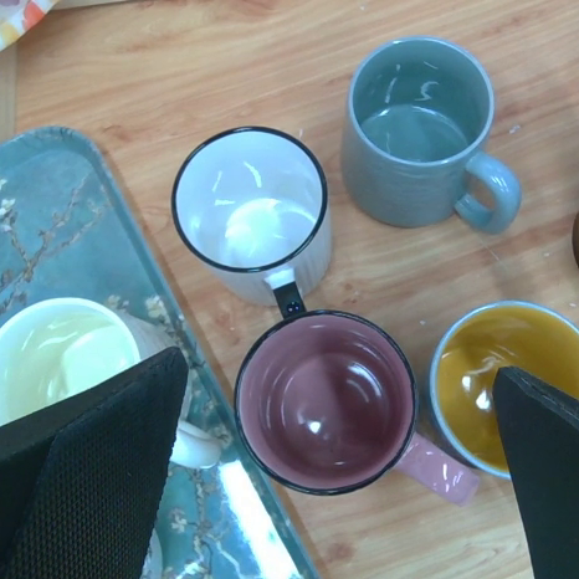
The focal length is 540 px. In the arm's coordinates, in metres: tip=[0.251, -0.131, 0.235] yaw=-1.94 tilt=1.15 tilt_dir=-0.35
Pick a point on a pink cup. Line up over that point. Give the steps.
Pink cup: at (324, 385)
Going straight down, the gripper lands at: (352, 421)
Error right in the image ≈ -0.018 m
Error up in the image ≈ 0.023 m
Image right, in the arm's axes = (cos(yaw), sin(yaw)) = (cos(-1.94), sin(-1.94)) = (-0.361, -0.933)
Image up, in the arm's axes = (-sin(yaw), cos(yaw)) = (0.933, -0.361)
Move = error right × image right + error up × image up = -0.018 × (-0.361, -0.933) + 0.023 × (0.933, -0.361) = (0.028, 0.008) m
Target = tip + move = (0.251, -0.131) + (0.028, 0.008) = (0.279, -0.123) m
Length of the move = √(0.028² + 0.008²) = 0.029 m
Lined up to begin with (within 0.02 m)? 0.029 ≥ 0.02, so no
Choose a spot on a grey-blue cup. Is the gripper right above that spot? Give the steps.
Grey-blue cup: at (420, 114)
Going straight down, the gripper lands at: (352, 421)
Error right in the image ≈ 0.049 m
Error up in the image ≈ 0.228 m
Image right, in the arm's axes = (cos(yaw), sin(yaw)) = (cos(-1.94), sin(-1.94)) = (-0.361, -0.933)
Image up, in the arm's axes = (-sin(yaw), cos(yaw)) = (0.933, -0.361)
Move = error right × image right + error up × image up = 0.049 × (-0.361, -0.933) + 0.228 × (0.933, -0.361) = (0.195, -0.128) m
Target = tip + move = (0.251, -0.131) + (0.195, -0.128) = (0.446, -0.259) m
Length of the move = √(0.195² + (-0.128)²) = 0.233 m
Lined up (within 0.02 m)? 0.233 ≥ 0.02, so no
